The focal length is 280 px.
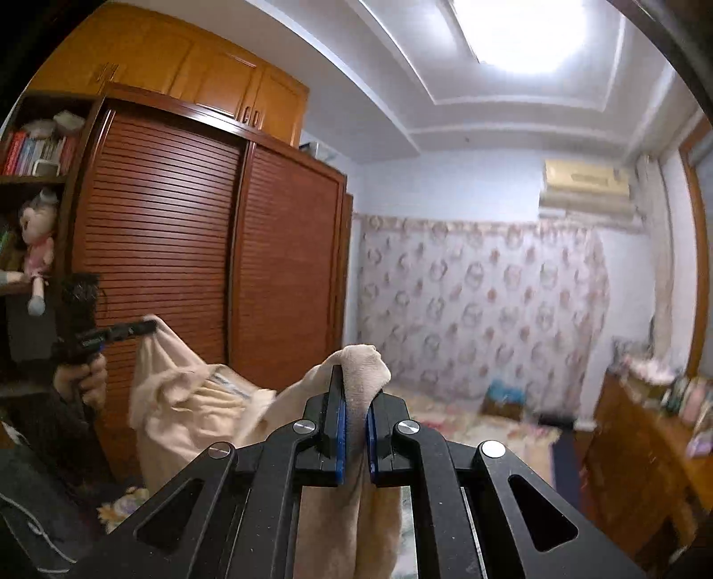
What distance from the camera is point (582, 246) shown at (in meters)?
1.673

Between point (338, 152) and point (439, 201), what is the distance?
116.5 cm

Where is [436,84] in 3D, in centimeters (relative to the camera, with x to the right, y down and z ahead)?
(58.0, -156.1, 145.7)

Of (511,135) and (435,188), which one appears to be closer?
(511,135)

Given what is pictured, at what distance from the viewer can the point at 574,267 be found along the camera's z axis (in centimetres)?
172.1

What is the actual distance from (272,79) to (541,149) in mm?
2217

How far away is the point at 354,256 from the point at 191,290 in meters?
1.809

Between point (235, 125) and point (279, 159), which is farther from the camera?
point (279, 159)

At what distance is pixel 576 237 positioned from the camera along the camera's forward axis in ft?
5.552

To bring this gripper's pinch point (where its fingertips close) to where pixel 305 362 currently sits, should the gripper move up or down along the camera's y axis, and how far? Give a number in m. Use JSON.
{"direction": "down", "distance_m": 0.343}

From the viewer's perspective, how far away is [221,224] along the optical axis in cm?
114.5

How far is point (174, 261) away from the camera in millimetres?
967

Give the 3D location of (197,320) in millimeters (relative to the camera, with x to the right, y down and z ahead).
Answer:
(-701, 78, 1085)

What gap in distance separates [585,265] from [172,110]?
2.880 m

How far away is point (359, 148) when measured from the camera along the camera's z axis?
2439mm

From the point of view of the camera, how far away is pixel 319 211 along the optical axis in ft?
5.624

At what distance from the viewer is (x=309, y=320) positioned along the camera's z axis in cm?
173.6

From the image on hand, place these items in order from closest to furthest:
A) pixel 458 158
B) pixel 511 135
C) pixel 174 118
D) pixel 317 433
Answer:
pixel 317 433 → pixel 174 118 → pixel 511 135 → pixel 458 158

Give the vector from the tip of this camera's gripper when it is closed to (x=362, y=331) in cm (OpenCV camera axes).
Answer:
(6.8, 23.0, 250.8)

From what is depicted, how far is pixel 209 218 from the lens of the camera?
3.569 ft

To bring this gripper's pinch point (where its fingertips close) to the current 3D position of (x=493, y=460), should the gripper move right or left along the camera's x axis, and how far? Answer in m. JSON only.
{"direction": "right", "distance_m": 0.042}

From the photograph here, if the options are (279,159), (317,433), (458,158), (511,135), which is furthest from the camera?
(458,158)

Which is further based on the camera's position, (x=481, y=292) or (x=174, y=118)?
(x=481, y=292)

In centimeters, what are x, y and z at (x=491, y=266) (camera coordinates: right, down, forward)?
(112.3, -30.7, 208.0)

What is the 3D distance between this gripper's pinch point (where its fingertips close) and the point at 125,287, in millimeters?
1095

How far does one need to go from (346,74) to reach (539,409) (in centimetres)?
299.1

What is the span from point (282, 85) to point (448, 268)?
198.2 centimetres
